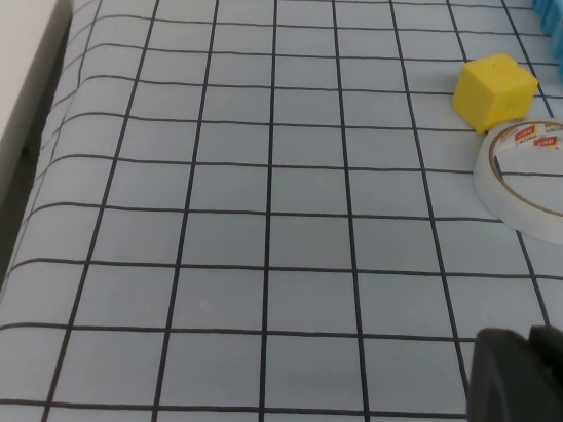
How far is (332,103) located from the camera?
1.521ft

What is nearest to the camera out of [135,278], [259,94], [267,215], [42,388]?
[42,388]

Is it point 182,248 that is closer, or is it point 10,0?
point 182,248

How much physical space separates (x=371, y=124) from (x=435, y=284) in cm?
14.3

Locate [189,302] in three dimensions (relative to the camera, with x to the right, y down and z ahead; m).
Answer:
(-0.050, 0.050, 0.339)

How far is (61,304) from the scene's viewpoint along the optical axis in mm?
335

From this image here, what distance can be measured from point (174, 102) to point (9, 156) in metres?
0.151

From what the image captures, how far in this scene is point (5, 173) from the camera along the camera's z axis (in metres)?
0.495

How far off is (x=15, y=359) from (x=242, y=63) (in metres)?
0.283

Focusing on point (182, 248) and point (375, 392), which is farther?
point (182, 248)

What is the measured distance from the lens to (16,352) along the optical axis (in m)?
0.315

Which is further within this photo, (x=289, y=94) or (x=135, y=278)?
(x=289, y=94)

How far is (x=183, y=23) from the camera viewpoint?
1.748ft

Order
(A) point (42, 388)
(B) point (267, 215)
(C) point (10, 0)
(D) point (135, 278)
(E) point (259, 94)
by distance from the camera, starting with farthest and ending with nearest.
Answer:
(C) point (10, 0) > (E) point (259, 94) > (B) point (267, 215) > (D) point (135, 278) > (A) point (42, 388)

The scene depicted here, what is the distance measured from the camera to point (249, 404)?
0.987ft

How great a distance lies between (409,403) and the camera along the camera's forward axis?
11.97 inches

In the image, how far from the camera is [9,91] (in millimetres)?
535

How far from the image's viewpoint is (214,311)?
0.336m

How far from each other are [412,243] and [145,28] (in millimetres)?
299

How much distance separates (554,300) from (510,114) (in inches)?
5.67

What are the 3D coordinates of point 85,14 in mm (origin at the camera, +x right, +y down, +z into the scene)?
(-173, -174, 558)

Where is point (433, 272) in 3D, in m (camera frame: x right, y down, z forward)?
(0.087, 0.035, 0.358)

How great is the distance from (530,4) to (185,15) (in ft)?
1.021
